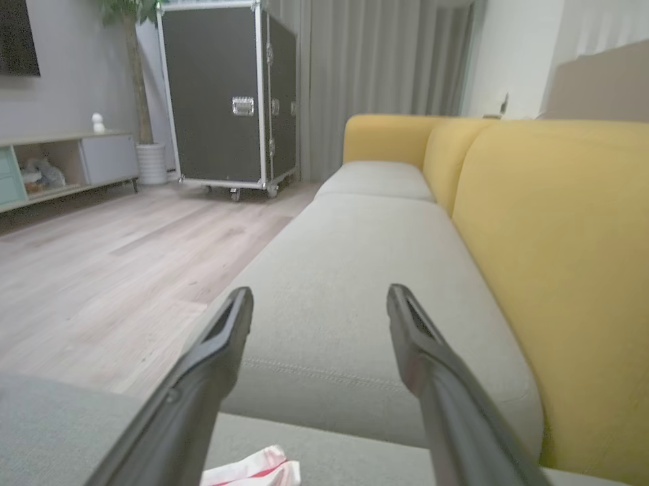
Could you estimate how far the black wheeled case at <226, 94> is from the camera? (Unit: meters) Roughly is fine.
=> Looks like 2.32 meters.
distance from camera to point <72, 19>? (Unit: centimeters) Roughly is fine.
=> Roughly 242 centimeters.
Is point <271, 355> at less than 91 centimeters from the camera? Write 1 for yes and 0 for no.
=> 1
